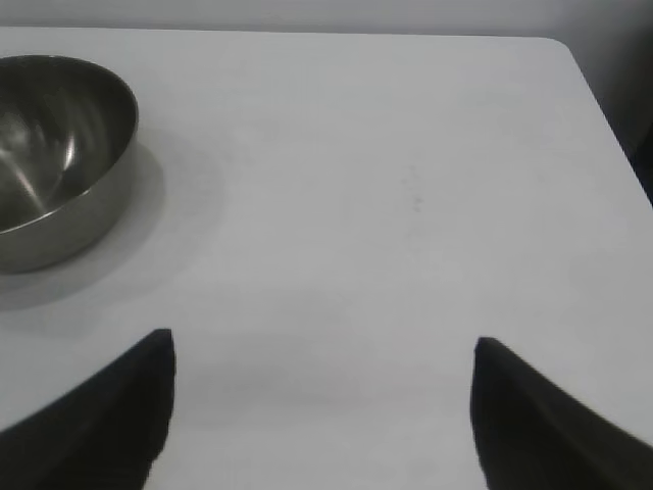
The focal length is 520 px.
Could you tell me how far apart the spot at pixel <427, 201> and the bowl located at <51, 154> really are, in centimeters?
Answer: 35.4 cm
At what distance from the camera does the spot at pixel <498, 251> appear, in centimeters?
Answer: 45.0 cm
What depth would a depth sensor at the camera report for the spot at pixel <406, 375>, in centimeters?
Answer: 37.3 cm
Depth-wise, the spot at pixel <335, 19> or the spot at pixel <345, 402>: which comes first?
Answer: The spot at pixel <345, 402>
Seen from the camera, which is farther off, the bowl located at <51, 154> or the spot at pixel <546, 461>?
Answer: The bowl located at <51, 154>
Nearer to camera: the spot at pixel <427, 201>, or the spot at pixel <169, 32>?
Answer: The spot at pixel <427, 201>
